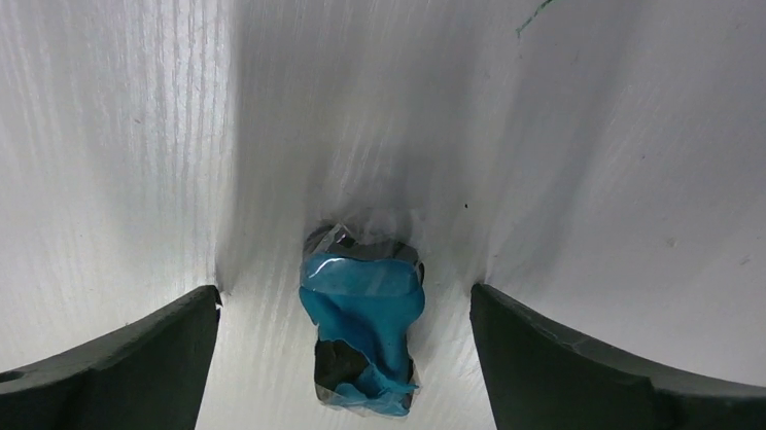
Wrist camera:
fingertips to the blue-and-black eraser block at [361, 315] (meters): 0.02
